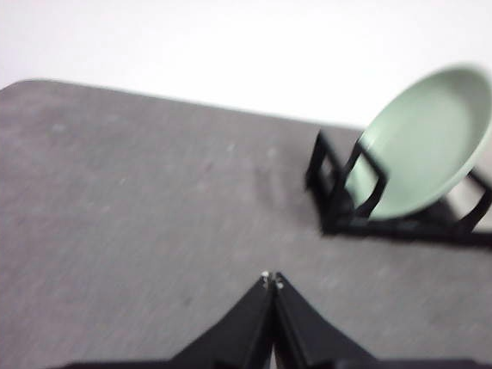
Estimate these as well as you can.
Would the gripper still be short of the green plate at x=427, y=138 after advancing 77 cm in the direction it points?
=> no
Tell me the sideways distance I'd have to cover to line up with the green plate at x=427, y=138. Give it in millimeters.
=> 183 mm to the right
